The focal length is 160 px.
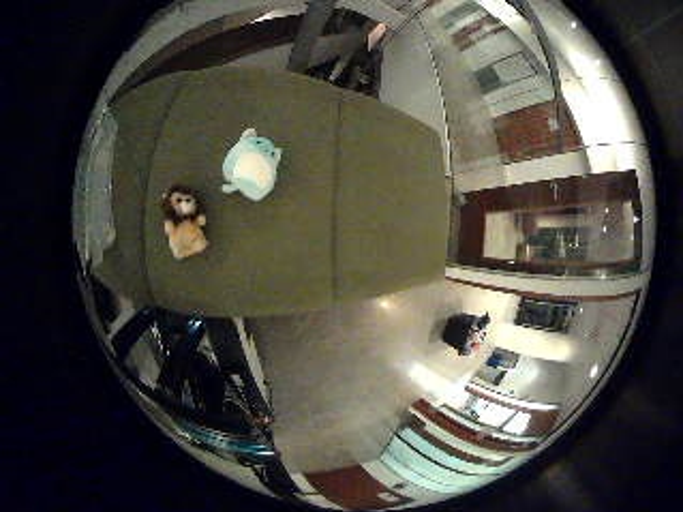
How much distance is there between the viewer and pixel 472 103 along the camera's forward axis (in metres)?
0.89

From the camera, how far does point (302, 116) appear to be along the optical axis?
1.121 feet

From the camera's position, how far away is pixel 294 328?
3.030ft

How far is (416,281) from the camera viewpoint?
24.36 inches

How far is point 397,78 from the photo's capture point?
6.030 feet

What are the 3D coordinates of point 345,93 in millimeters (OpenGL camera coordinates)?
(-6, 537, -361)

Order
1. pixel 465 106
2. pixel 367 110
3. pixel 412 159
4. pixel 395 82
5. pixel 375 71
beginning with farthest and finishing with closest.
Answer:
pixel 375 71
pixel 395 82
pixel 465 106
pixel 412 159
pixel 367 110

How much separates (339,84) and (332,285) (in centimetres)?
587.7

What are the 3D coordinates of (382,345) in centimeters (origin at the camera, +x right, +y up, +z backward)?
(30.0, -73.8, -121.3)

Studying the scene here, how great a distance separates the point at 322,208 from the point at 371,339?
1.09 metres

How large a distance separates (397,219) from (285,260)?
14.99 inches

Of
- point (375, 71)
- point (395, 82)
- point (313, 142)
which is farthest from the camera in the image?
point (375, 71)

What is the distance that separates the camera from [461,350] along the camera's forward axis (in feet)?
4.12

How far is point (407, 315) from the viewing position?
4.166 feet

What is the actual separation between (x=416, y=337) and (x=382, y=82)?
5040mm

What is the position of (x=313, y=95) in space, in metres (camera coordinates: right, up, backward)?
(-0.107, 0.476, -0.331)

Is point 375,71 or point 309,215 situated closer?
point 309,215

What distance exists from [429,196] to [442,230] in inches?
7.08

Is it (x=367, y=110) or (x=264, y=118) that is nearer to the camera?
(x=264, y=118)

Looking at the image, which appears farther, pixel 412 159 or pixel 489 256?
pixel 489 256

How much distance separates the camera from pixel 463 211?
1342 mm

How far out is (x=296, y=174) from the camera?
0.38m

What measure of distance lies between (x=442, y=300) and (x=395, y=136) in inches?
62.45
